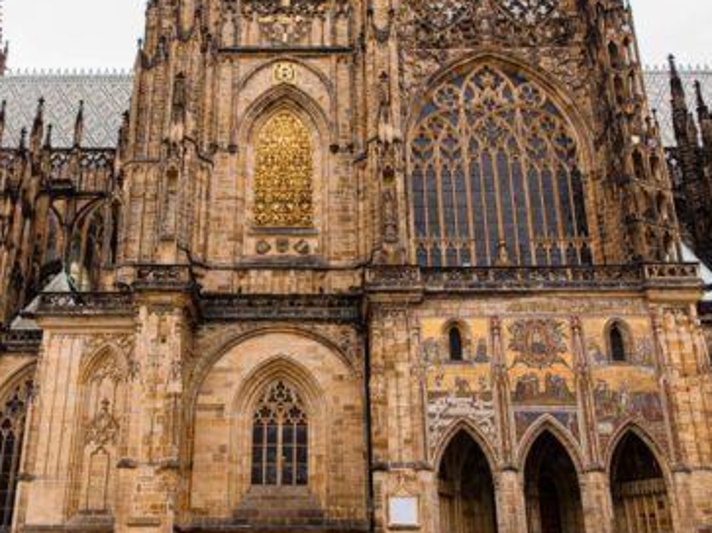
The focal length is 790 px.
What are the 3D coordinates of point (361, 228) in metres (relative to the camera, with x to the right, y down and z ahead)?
(0.17, -1.29, 26.55)

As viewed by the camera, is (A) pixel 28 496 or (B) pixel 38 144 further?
(B) pixel 38 144

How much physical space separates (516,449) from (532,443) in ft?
2.39

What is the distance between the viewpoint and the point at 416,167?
2836 centimetres

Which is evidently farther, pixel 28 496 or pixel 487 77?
pixel 487 77

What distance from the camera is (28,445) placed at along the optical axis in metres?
23.9

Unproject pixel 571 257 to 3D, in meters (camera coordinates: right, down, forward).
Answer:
(7.27, -0.30, 27.49)

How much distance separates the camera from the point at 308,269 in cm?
2622

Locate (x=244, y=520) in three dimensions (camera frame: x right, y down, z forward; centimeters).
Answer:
(-325, 738, 2257)

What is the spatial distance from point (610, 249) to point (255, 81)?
13.7 metres

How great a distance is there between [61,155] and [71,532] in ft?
74.1

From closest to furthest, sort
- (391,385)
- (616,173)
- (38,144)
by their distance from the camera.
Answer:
(391,385), (616,173), (38,144)

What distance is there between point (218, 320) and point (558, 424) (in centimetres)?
1059

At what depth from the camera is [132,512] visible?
20.8 metres

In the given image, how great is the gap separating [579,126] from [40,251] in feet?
78.8

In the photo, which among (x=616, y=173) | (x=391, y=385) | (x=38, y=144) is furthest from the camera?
(x=38, y=144)

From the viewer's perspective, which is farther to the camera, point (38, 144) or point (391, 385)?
point (38, 144)

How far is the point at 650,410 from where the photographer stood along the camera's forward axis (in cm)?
2293

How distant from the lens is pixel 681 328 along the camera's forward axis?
2376cm

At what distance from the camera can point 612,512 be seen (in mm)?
22697

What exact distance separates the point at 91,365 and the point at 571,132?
61.0ft

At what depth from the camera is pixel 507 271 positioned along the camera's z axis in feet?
80.1

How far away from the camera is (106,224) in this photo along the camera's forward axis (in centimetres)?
3203
